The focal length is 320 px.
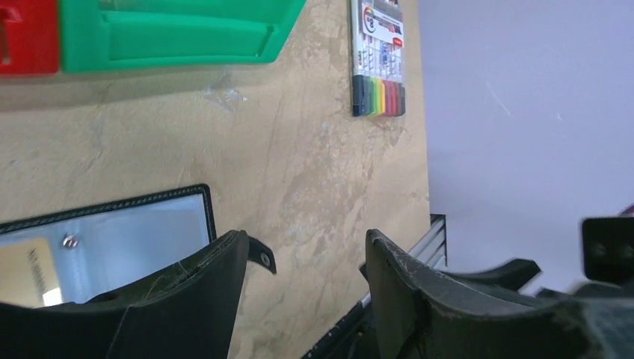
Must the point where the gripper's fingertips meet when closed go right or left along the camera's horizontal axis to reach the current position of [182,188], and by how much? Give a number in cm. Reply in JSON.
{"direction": "left", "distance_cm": 8.0}

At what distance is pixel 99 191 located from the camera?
167mm

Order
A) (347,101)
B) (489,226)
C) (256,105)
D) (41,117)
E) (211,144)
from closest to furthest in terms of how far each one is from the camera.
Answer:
(41,117) < (211,144) < (256,105) < (347,101) < (489,226)

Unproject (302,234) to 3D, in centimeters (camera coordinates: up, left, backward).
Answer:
(-4.7, 1.8, -29.1)

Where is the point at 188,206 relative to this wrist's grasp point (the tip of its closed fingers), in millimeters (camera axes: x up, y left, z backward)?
(10, 77, -55)

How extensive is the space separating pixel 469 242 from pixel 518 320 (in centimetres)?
55.1

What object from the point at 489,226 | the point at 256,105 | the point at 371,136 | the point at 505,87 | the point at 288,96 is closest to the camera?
the point at 256,105

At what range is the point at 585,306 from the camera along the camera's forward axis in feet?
0.105

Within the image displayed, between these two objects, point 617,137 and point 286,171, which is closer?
point 286,171

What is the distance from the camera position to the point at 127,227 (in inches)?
6.92

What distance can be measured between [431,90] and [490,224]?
23.1 cm

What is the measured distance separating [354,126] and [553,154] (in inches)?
11.15

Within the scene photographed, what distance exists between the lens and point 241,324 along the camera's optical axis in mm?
244

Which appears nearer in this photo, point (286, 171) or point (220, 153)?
point (220, 153)

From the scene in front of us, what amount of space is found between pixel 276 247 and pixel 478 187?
36.7 cm

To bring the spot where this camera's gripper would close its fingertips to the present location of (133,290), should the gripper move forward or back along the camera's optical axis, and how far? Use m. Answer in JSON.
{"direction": "back", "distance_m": 0.072}

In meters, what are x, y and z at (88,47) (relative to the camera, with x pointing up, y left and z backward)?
(0.054, 0.093, -0.127)

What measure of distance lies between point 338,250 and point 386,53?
0.733 feet

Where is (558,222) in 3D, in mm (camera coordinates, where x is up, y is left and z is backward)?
(-55, -329, -442)

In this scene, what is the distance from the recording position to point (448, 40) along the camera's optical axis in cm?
45.9

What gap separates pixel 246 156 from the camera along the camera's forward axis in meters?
0.238

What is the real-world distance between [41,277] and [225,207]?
0.340ft

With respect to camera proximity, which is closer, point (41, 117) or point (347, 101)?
point (41, 117)

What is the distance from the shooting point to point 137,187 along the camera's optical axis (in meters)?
0.182

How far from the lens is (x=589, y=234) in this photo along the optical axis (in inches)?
8.13

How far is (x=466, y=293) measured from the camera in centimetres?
7.4

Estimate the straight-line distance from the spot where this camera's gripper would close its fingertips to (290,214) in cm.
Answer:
13.1
